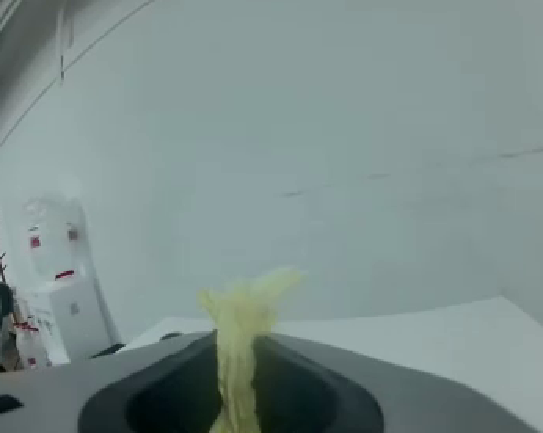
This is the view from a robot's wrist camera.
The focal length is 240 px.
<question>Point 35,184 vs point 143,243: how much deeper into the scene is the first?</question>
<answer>Approximately 21.8 cm.</answer>
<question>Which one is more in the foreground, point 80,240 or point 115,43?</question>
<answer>Point 115,43.</answer>
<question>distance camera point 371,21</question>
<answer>Approximately 63.9 cm.</answer>
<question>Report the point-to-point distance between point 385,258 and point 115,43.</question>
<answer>Approximately 154.5 cm.</answer>
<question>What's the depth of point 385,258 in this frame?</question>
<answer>Approximately 72.6 cm.</answer>
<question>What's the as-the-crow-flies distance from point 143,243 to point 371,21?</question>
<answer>Approximately 124.6 cm.</answer>
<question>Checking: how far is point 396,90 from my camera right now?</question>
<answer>Approximately 65.8 cm.</answer>
